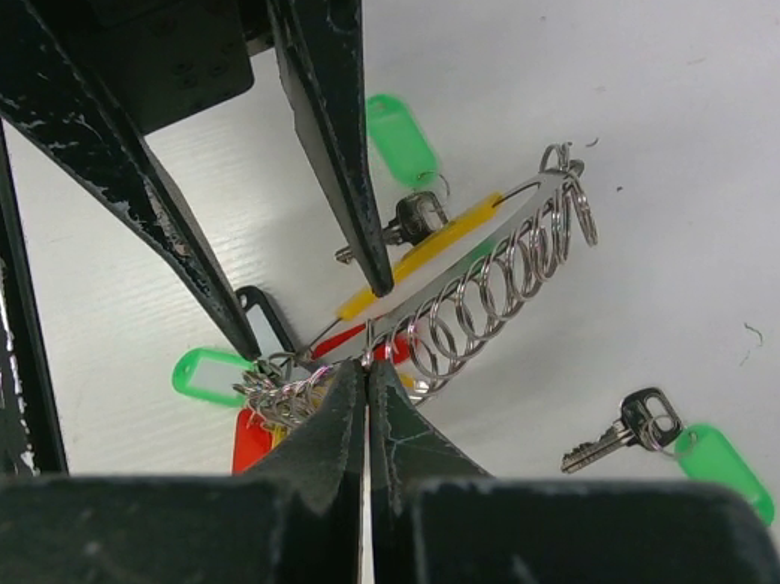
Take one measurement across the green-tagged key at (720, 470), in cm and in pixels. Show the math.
Real size ≈ 4.7 cm
Edges: (683, 433), (772, 521)
Apparent size = √((772 − 683)² + (521 − 433)²) = 125 px
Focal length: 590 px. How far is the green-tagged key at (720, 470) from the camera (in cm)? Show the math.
Depth = focal length × real size / apparent size = 590 × 4.7 / 125 = 22.2 cm
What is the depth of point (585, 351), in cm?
24.7
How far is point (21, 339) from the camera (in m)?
0.273
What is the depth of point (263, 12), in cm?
15.3
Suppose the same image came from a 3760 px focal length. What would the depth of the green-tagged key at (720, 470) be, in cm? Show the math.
Depth = focal length × real size / apparent size = 3760 × 4.7 / 125 = 141.4 cm
